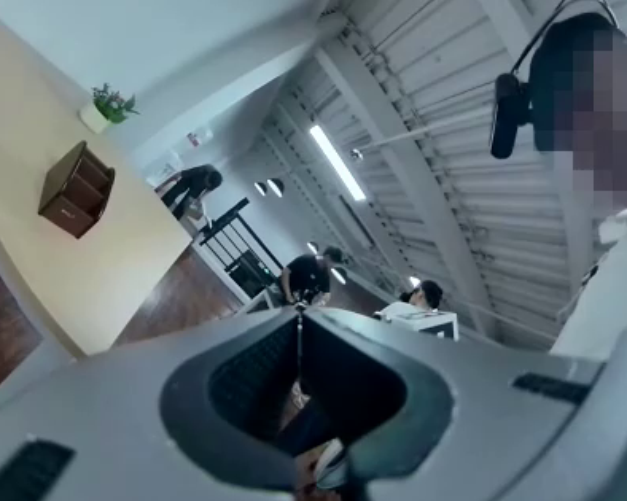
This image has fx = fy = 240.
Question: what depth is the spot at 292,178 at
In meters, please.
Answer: 4.230 meters

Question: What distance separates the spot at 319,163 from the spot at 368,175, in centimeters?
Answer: 91.9 centimeters

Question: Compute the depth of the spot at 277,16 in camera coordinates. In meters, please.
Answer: 1.270 meters

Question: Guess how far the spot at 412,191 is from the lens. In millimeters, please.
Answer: 2455 millimeters

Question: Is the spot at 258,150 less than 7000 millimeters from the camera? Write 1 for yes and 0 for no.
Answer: 1

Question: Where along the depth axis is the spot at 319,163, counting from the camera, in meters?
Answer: 3.975 meters

